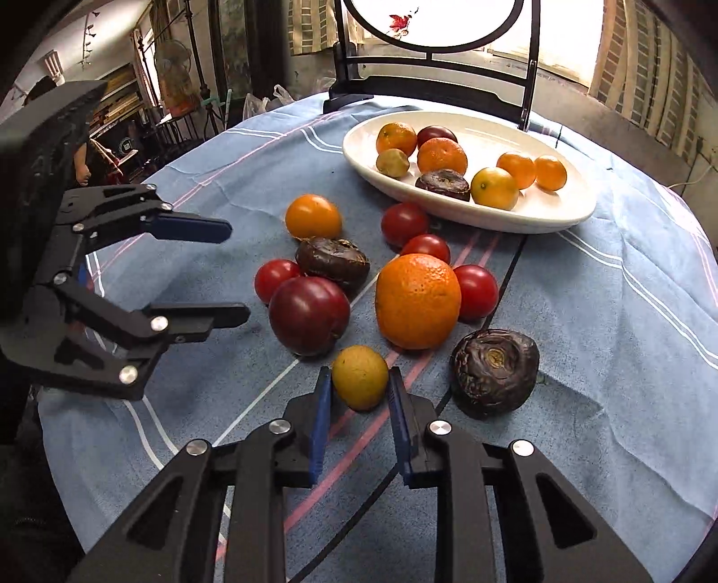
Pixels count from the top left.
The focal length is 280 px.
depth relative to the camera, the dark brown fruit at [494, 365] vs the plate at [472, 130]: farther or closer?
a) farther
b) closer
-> b)
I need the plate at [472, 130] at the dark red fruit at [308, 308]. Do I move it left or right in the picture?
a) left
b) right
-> a)
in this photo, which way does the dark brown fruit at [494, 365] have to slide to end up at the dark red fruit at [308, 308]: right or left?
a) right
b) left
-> b)
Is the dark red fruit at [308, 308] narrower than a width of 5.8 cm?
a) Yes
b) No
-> a)
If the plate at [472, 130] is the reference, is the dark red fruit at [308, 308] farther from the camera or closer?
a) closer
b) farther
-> a)
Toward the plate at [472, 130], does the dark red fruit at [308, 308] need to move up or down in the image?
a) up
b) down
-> a)
